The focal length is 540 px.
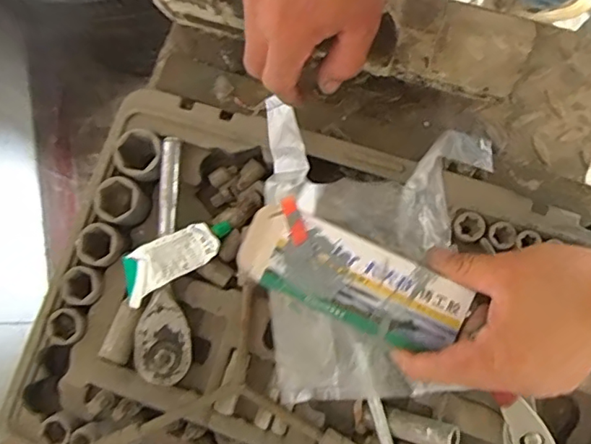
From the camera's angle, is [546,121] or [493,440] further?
[546,121]

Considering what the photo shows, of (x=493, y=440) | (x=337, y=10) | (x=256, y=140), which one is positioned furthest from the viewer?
(x=256, y=140)

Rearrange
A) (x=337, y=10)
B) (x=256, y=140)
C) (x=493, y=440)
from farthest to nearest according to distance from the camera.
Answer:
1. (x=256, y=140)
2. (x=493, y=440)
3. (x=337, y=10)

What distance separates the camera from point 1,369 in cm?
86.3

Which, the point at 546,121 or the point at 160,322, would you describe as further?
the point at 546,121

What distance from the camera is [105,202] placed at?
48.0cm

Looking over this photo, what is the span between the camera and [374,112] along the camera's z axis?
512mm

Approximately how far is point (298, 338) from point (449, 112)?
0.252 meters

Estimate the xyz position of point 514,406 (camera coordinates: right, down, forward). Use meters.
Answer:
(0.165, 0.138, 0.408)

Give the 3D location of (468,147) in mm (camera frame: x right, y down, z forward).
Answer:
(139, -60, 436)

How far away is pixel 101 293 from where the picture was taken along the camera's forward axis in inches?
18.40

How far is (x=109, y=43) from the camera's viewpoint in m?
1.055

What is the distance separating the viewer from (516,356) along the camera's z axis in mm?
330

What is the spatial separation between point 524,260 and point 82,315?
0.350m

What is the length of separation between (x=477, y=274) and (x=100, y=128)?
1.167m

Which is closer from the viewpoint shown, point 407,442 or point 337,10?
point 337,10

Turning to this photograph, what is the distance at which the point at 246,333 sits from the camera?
43.8cm

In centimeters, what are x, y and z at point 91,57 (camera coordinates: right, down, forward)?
(-49.4, -39.8, 131.4)

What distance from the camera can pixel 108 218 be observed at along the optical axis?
47.2 cm

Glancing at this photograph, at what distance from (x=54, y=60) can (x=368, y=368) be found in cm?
117.1

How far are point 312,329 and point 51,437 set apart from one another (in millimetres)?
233

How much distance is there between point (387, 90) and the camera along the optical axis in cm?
49.4

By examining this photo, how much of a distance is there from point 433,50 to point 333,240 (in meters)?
0.182
